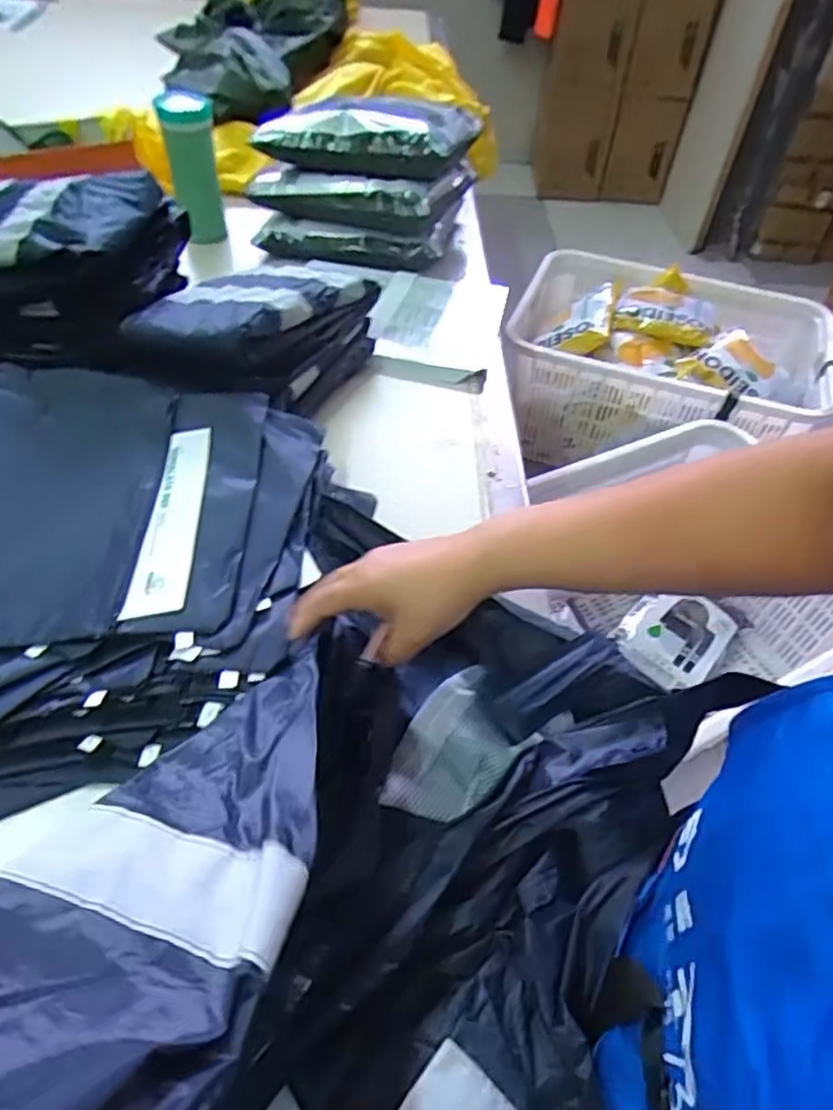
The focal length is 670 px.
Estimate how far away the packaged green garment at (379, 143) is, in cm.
95.9
